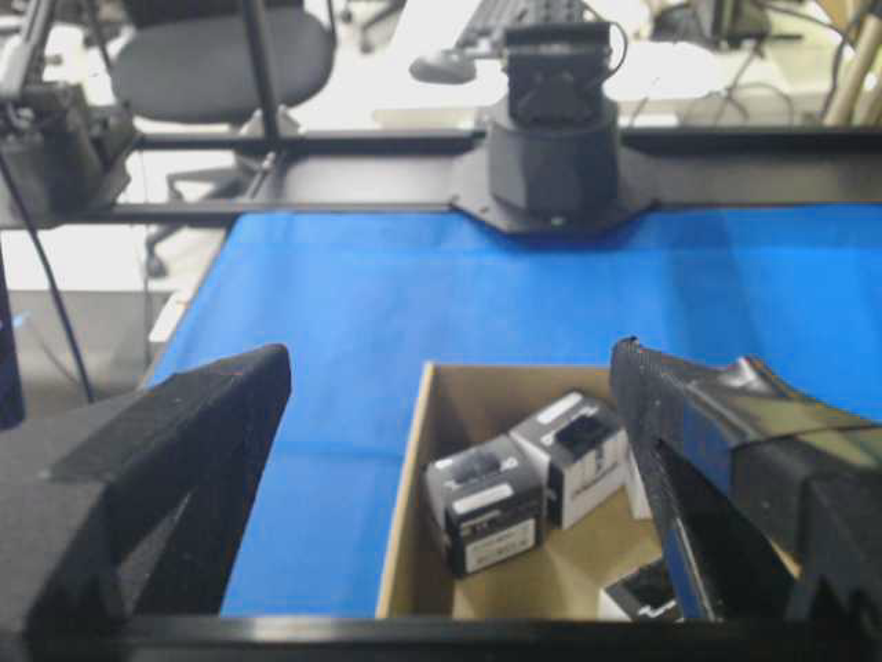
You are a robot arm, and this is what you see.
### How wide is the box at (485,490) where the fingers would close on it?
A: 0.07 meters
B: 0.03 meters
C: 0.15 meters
A: 0.07 meters

